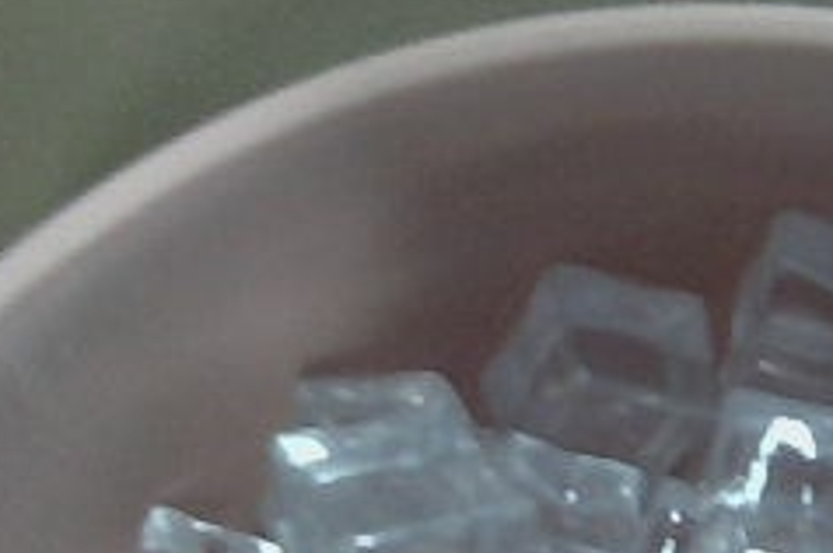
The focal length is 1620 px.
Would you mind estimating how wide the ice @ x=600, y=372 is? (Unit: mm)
Around 27 mm across.

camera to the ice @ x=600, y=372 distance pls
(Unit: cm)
About 19.5 cm from the camera.

